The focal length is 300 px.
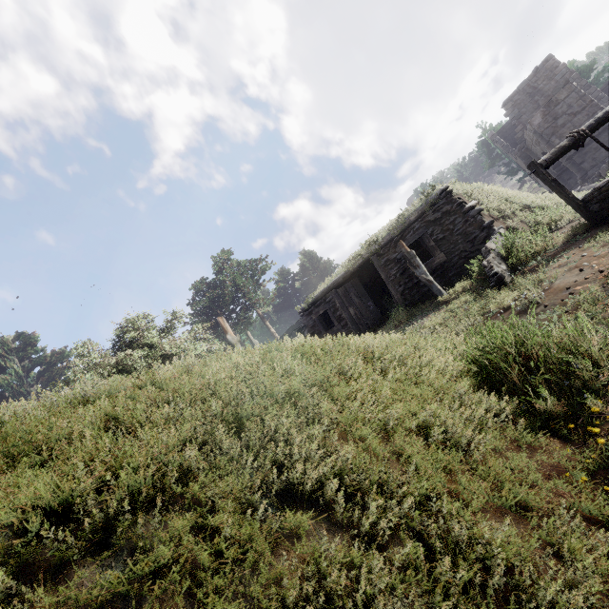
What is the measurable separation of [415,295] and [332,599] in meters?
10.6

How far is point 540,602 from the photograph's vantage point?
4.57ft

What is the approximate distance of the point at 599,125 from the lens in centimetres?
632

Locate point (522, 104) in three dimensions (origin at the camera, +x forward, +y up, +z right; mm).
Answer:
(25562, 16815, 18333)

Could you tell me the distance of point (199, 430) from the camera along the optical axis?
204 centimetres

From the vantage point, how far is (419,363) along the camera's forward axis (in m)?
3.43

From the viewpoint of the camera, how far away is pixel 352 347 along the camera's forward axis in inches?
144

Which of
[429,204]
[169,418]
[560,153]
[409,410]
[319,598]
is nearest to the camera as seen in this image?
[319,598]

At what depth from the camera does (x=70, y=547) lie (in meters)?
1.35

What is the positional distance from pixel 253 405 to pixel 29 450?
134cm

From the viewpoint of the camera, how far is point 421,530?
1750 mm

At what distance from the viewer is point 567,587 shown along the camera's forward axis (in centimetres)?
151

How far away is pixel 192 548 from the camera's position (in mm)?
1511

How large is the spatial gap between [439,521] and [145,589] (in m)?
1.58

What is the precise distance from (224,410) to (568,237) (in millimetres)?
7893

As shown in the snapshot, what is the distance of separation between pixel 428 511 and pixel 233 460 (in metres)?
1.23

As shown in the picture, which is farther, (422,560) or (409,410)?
(409,410)

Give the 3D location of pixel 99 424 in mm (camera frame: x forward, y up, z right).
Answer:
(2020, -798, -1360)

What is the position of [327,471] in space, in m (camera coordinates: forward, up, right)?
(1.94, -1.06, 0.15)

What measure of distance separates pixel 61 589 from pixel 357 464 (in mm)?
1602

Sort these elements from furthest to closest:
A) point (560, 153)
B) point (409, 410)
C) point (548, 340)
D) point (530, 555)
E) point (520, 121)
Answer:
point (520, 121)
point (560, 153)
point (548, 340)
point (409, 410)
point (530, 555)

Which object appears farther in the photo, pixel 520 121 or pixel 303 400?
pixel 520 121

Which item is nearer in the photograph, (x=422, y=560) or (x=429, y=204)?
(x=422, y=560)
